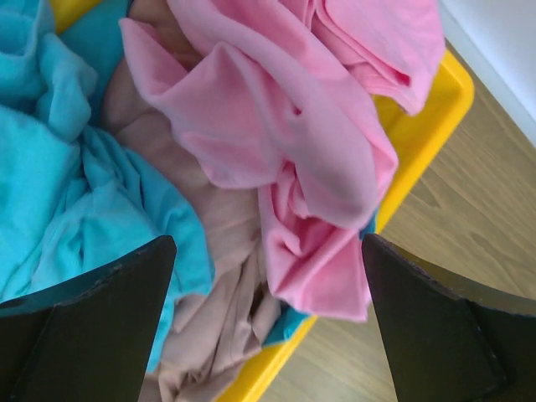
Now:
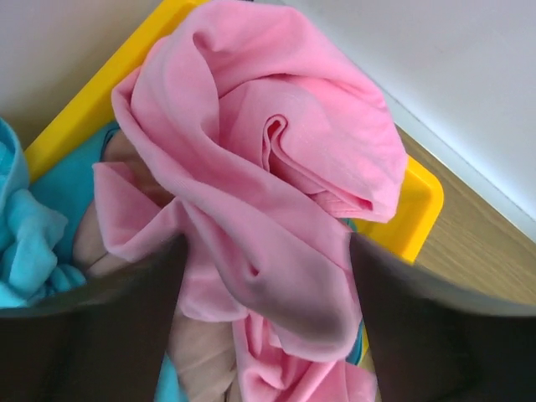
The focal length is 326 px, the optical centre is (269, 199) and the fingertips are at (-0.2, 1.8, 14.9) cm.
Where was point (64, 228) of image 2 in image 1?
[95, 82]
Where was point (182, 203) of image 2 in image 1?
[225, 48]
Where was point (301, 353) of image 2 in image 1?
[326, 216]
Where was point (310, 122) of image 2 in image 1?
out of view
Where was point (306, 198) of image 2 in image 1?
[343, 69]
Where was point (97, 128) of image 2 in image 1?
out of view
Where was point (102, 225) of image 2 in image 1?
[136, 77]
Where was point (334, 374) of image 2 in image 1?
[348, 247]
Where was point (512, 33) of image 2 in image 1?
out of view
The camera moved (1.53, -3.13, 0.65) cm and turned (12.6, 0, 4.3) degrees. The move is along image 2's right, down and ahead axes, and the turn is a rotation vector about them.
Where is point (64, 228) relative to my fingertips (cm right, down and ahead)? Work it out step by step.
Same point in image 1: (95, 82)
Lens distortion: small
With the camera's turn undone = (95, 82) rotated by (-12.6, 0, -4.3) degrees = (98, 171)
Shift in y = 171 - 228 = -57 px
Pixels from centre = 171 - 199 = -28 px
Depth = (focal length × move down - pixels from centre × move ahead) / shift = (326 × (-3.13) - (-28) × 0.65) / (-57) = (-1020.38 - (-18.2)) / (-57) = -1002.18 / (-57) = 17.6 cm
Right of the camera = (x - centre x) × depth / focal length = (64 - 269) × 17.6 / 326 = -11.1 cm
Down from the camera = (y - centre y) × depth / focal length = (228 - 199) × 17.6 / 326 = 1.6 cm
Offset = (right, down, depth) - fingertips = (-11.1, 1.6, 17.6) - (-0.2, 1.8, 14.9) = (-10.9, -0.2, 2.7) cm
Between the fingers? no
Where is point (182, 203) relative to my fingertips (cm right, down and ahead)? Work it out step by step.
Same point in image 1: (225, 48)
Lens distortion: small
With the camera's turn undone = (225, 48) rotated by (-12.6, 0, -4.3) degrees = (220, 131)
Shift in y = 131 - 203 = -72 px
Pixels from centre = 131 - 199 = -68 px
Depth = (focal length × move down - pixels from centre × move ahead) / shift = (326 × (-3.13) - (-68) × 0.65) / (-72) = (-1020.38 - (-44.2)) / (-72) = -976.18 / (-72) = 13.6 cm
Right of the camera = (x - centre x) × depth / focal length = (182 - 269) × 13.6 / 326 = -3.6 cm
Down from the camera = (y - centre y) × depth / focal length = (203 - 199) × 13.6 / 326 = 0.2 cm
Offset = (right, down, depth) - fingertips = (-3.6, 0.2, 13.6) - (-0.2, 1.8, 14.9) = (-3.4, -1.6, -1.3) cm
Between the fingers? no
